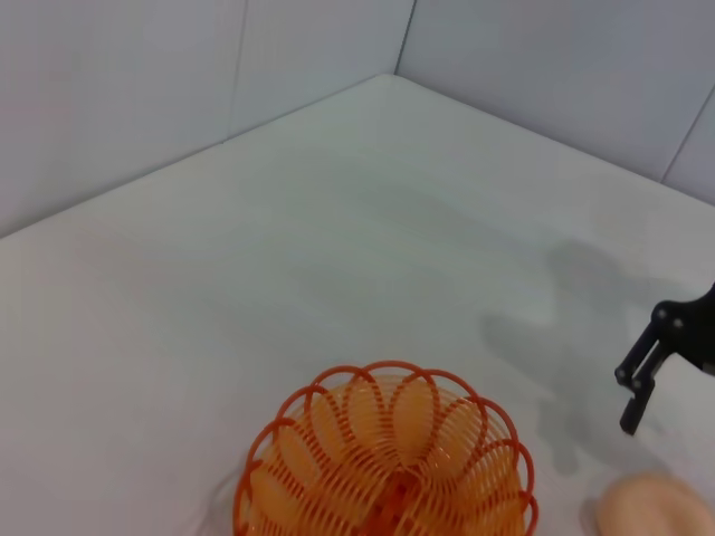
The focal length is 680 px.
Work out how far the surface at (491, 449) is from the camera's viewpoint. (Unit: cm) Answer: around 36.7cm
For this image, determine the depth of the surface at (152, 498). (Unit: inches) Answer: around 13.4in
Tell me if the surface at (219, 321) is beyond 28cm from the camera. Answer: yes
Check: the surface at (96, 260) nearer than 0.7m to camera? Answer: yes
